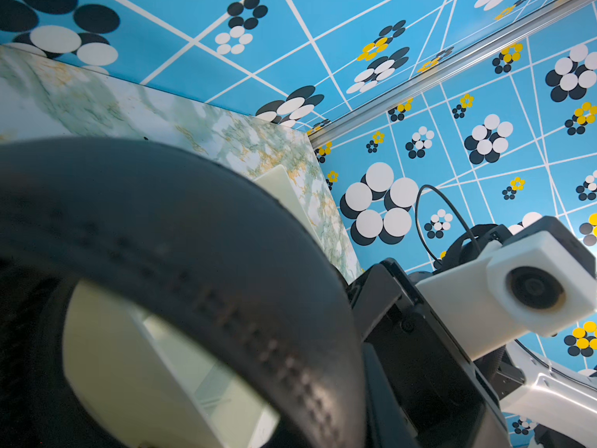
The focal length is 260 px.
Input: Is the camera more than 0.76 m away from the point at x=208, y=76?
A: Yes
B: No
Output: B
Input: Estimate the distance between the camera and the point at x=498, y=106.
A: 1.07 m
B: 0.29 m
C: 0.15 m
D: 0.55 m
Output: D
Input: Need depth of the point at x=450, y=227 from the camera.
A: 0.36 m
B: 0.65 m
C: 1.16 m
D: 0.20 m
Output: B
